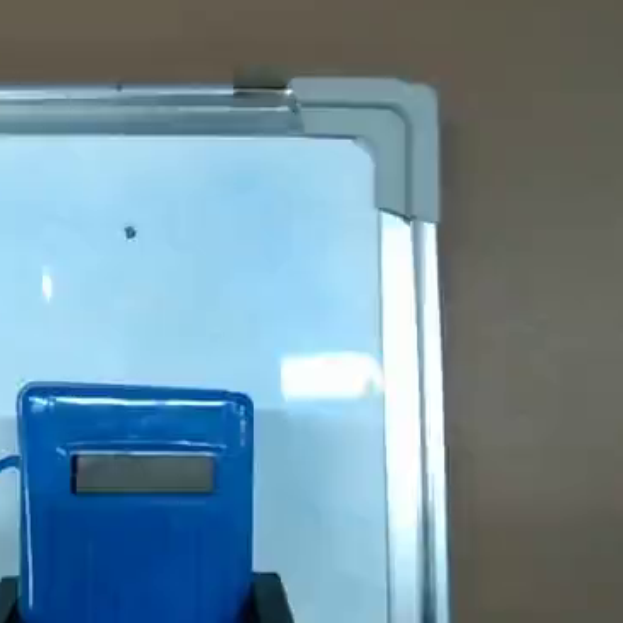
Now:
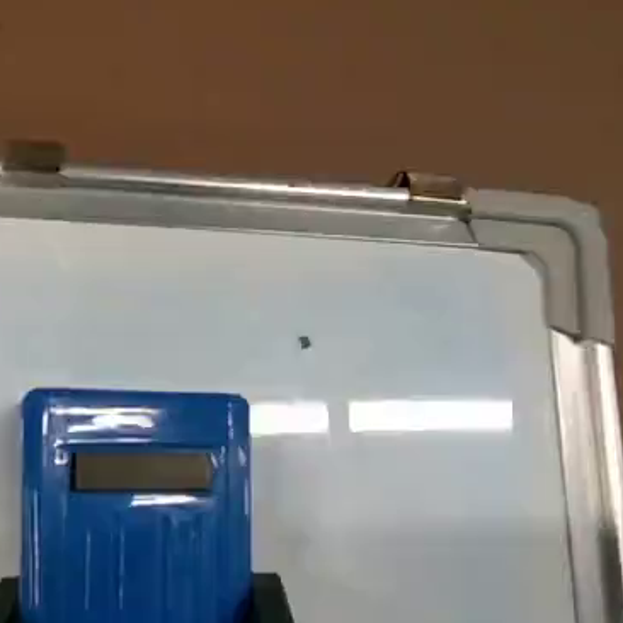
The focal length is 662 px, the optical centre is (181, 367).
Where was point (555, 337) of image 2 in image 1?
[384, 220]
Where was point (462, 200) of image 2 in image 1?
[287, 89]
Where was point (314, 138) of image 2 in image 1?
[164, 45]
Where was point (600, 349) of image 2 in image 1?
[425, 228]
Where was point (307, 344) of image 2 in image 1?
[132, 234]
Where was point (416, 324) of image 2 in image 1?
[242, 212]
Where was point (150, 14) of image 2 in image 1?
out of view
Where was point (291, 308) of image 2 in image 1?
[122, 203]
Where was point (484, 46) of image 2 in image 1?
out of view
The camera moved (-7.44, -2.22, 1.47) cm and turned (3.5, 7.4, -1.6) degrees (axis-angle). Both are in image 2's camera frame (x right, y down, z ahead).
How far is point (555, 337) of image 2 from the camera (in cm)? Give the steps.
In image 1: (384, 220)
Lens distortion: small
Without the rotation = (384, 220) rotated by (-3.5, -7.4, 1.6) degrees = (295, 270)
Shift in x = 295 - 555 = -260 px
Pixels from centre = 295 - 181 = 114 px
Depth = (focal length * move right - pixels from centre * move ahead) / shift = (662 * (-7.44) - 114 * 1.47) / (-260) = (-4925.28 - 167.58) / (-260) = -5092.86 / (-260) = 19.6 cm
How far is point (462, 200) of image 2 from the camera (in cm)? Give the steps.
In image 1: (287, 89)
Lens distortion: small
Without the rotation = (287, 89) rotated by (-3.5, -7.4, 1.6) degrees = (206, 140)
Shift in x = 206 - 462 = -256 px
Pixels from centre = 206 - 181 = 25 px
Depth = (focal length * move right - pixels from centre * move ahead) / shift = (662 * (-7.44) - 25 * 1.47) / (-256) = (-4925.28 - 36.75) / (-256) = -4962.03 / (-256) = 19.4 cm
